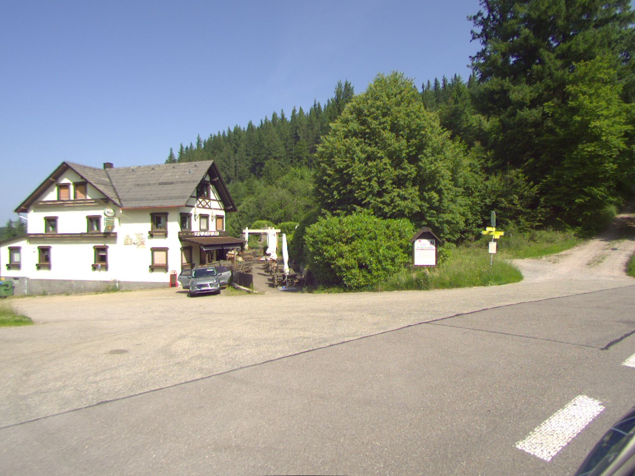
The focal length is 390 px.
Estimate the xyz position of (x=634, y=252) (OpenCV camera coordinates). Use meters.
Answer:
(17.24, 0.78, 21.99)

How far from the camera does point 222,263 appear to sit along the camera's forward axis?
103ft

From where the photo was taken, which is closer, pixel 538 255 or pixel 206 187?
pixel 538 255

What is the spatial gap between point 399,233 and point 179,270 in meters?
17.9

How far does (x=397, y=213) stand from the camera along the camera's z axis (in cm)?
2220

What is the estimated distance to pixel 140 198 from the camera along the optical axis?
3008cm

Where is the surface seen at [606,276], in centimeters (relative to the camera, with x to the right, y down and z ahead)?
(1216, 154, 1697)

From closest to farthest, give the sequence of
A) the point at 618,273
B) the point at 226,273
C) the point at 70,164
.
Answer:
the point at 618,273 → the point at 226,273 → the point at 70,164

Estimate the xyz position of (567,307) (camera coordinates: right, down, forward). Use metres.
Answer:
(5.48, 1.46, 8.82)

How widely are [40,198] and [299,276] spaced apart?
79.6 feet

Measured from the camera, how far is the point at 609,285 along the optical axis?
13.6 meters

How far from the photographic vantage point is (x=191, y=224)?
3108 centimetres

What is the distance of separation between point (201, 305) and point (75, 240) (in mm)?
20330

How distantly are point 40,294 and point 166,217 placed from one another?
44.5ft

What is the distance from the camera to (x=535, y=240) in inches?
1075

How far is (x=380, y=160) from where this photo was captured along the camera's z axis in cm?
2360

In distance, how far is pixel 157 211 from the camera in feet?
97.4

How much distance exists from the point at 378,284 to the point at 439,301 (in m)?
6.69

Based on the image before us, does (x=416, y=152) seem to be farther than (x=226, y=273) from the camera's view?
No

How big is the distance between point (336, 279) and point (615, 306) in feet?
38.2

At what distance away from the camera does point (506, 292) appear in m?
12.9

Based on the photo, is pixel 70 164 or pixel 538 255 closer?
pixel 538 255

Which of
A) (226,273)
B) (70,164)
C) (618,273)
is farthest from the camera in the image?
(70,164)
